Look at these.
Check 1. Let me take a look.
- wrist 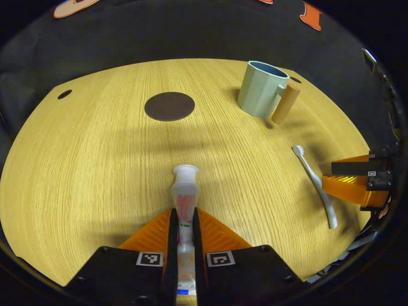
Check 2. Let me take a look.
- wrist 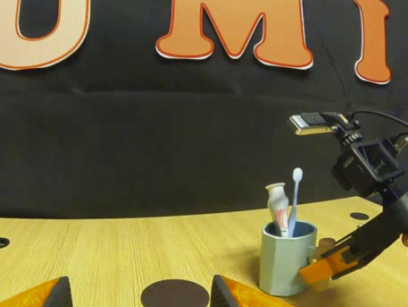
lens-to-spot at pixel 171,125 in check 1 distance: 10 inches
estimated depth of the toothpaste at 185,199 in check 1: 6 inches
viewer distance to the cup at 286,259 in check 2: 15 inches
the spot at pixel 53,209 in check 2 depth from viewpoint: 24 inches
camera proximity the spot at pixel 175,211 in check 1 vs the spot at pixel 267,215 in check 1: the spot at pixel 175,211 in check 1
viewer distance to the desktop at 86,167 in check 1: 7 inches
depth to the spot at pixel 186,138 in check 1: 9 inches
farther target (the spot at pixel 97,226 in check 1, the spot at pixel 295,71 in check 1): the spot at pixel 295,71 in check 1
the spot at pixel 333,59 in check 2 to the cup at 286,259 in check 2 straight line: 25 inches
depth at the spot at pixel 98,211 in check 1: 6 inches
